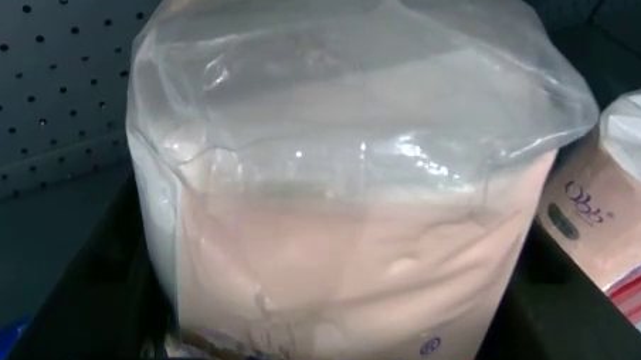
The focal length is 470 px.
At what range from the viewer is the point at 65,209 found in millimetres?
416

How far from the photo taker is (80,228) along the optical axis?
40.5 cm

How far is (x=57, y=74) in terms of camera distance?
1.140 ft

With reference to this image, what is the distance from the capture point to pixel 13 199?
0.414m

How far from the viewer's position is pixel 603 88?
598 mm

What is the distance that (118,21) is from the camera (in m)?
0.342

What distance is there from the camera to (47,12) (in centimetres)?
31.0

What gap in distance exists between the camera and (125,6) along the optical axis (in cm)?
33.6

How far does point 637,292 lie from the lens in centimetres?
43.7
